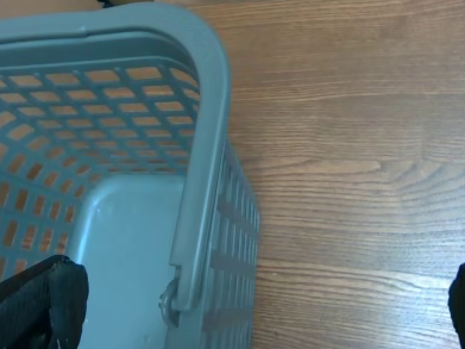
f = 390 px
Question: Left or right: where is the grey basket near (x=50, y=117) relative to the jaws?
Answer: Left

Question: Does the TCP fall short of the grey basket near (x=50, y=117) after 40 cm along its heading? (Y/N)
Answer: N

